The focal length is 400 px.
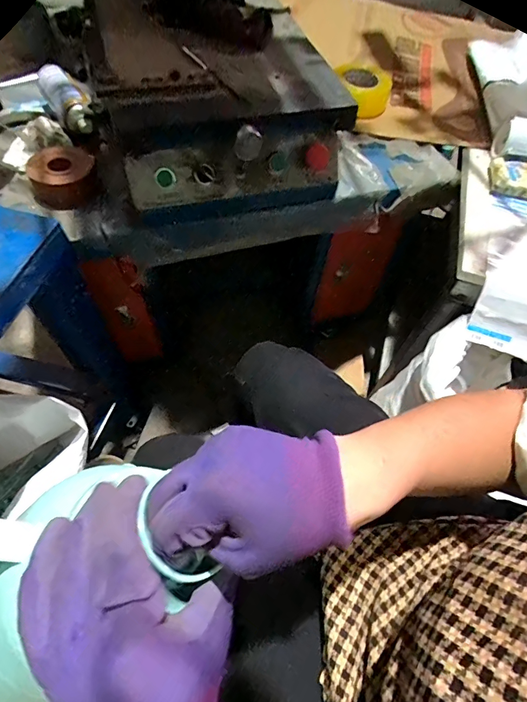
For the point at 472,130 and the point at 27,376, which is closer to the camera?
the point at 472,130

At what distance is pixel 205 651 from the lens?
226 mm

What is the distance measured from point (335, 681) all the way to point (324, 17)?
4.346 ft

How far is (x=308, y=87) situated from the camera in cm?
58.2

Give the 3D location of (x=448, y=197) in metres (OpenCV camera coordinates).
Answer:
(0.346, -0.287, 0.746)

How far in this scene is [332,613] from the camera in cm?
36.5

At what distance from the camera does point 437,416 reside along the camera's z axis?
31.2 cm

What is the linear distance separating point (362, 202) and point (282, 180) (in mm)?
172

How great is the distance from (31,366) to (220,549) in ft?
3.040

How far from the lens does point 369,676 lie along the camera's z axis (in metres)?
0.327

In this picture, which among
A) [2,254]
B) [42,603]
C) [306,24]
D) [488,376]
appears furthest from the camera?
[306,24]

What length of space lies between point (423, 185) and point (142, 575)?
80.7 centimetres

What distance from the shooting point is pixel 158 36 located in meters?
0.622

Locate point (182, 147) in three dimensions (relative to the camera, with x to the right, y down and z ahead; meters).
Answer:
(-0.119, -0.298, 0.586)

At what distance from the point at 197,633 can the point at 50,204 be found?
649 mm

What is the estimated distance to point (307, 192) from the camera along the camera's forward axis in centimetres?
70.7

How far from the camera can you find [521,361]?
2.146ft

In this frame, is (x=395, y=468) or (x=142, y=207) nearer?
(x=395, y=468)

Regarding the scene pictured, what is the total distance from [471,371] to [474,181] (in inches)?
13.97

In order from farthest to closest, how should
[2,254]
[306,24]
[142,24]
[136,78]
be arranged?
[306,24] > [142,24] > [136,78] > [2,254]

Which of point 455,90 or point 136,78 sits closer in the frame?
point 136,78

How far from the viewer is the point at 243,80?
0.563 meters

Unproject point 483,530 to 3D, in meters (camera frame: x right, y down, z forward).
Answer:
(0.217, 0.177, 0.394)
